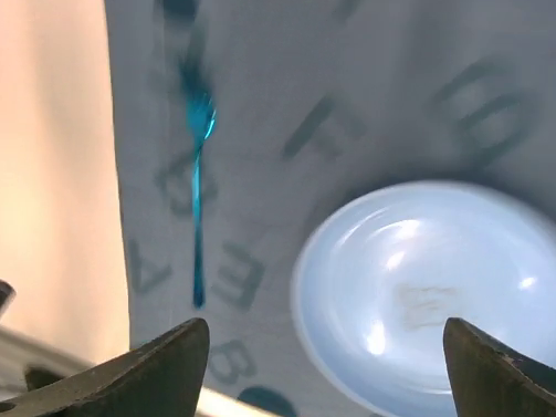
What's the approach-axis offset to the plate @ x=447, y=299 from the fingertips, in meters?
The remaining forward travel before the fingers are even with the plate @ x=447, y=299 is 0.099 m.

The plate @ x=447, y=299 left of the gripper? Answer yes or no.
No

